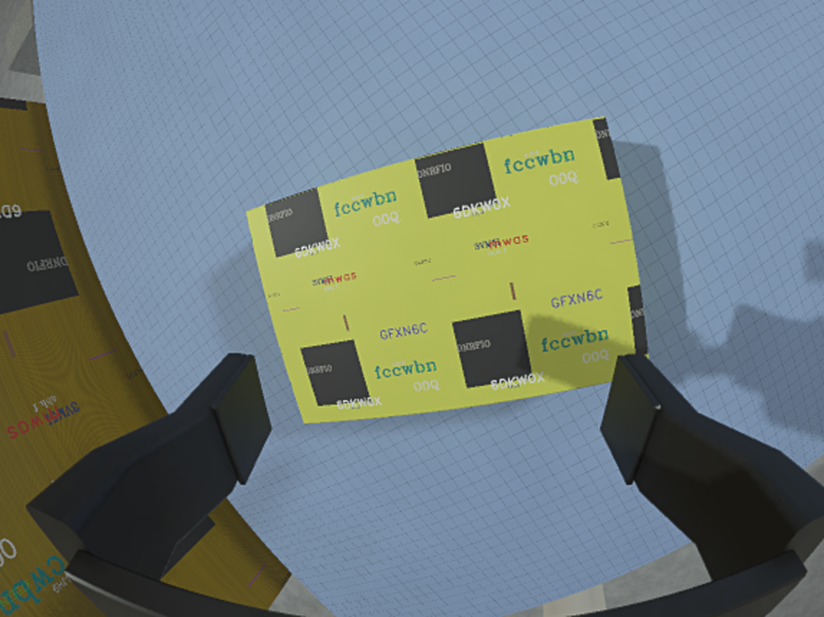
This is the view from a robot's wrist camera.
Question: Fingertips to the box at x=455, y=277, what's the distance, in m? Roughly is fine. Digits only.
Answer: 0.08

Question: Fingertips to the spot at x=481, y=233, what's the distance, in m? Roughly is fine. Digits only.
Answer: 0.09

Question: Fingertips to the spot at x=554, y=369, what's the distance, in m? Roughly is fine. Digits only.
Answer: 0.09

